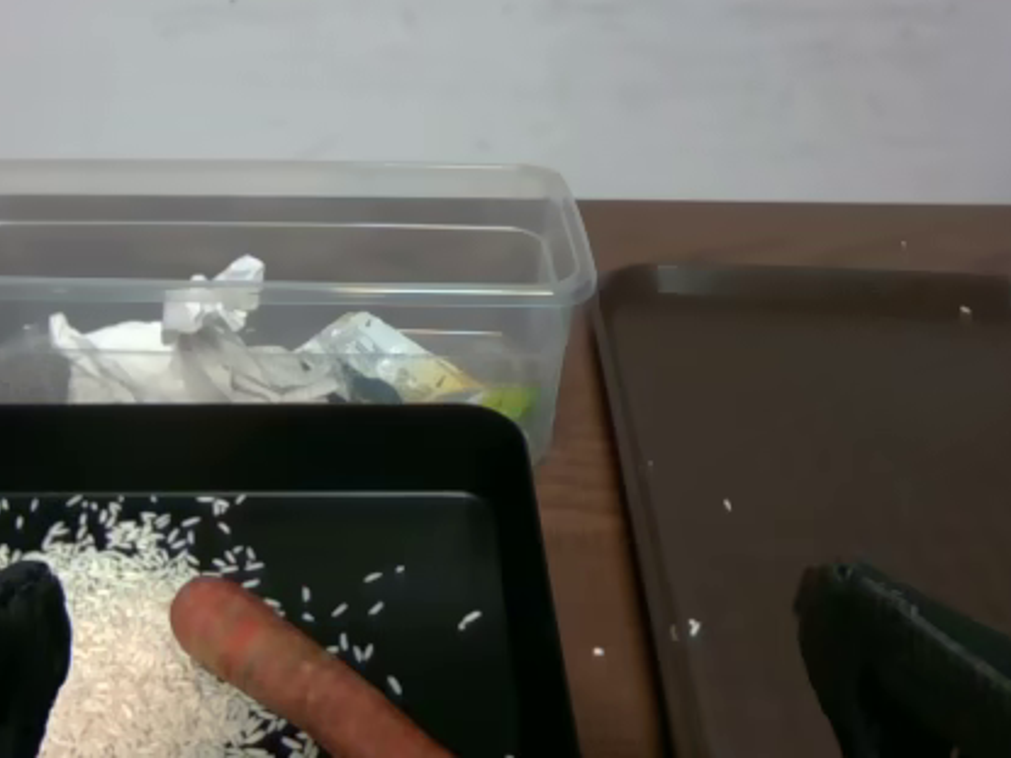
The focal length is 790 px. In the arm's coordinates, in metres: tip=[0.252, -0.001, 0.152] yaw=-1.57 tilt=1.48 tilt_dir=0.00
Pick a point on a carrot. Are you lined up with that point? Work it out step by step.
Carrot: pixel (237, 637)
Going straight down, the gripper lands: below the image
Gap right in the image ~ -0.057 m
Gap up in the image ~ 0.096 m
Image right, in the arm's axes = (cos(yaw), sin(yaw)) = (cos(-1.57), sin(-1.57)) = (0.001, -1.000)
Image up, in the arm's axes = (-sin(yaw), cos(yaw)) = (1.000, 0.001)
Move = gap right * image right + gap up * image up = -0.057 * (0.001, -1.000) + 0.096 * (1.000, 0.001) = (0.096, 0.057) m
Goal = tip + move = (0.252, -0.001) + (0.096, 0.057) = (0.348, 0.056) m
Length of the move = sqrt(0.096**2 + 0.057**2) = 0.112 m
Lined up (within 0.02 m)? 0.112 >= 0.02, so no
